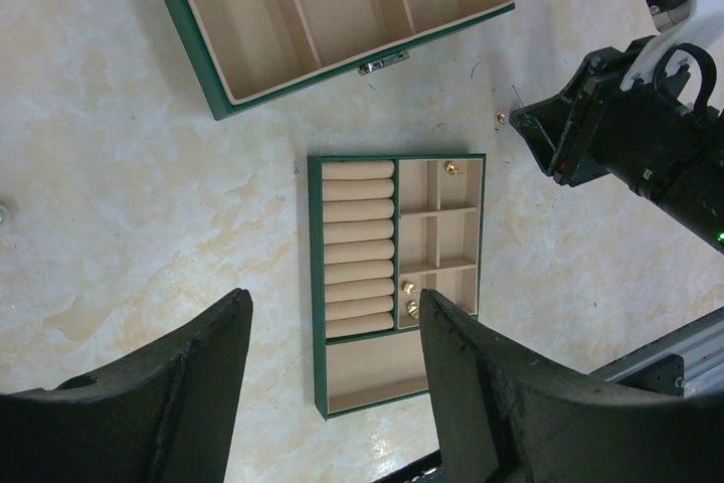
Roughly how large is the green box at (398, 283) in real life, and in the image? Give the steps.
True size ≈ 21.7 cm
Opposite edges: (396, 155), (400, 398)
Size in pixels = √((400 - 396)² + (398 - 155)²) = 243 px
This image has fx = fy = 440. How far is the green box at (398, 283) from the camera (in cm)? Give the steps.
Depth = focal length · true size / size in pixels = 440 · 21.7 / 243 = 39.3 cm
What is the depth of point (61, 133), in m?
0.28
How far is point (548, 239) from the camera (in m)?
0.45
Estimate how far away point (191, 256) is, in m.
0.32
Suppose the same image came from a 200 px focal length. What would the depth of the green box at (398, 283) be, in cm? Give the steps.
Depth = focal length · true size / size in pixels = 200 · 21.7 / 243 = 17.9 cm
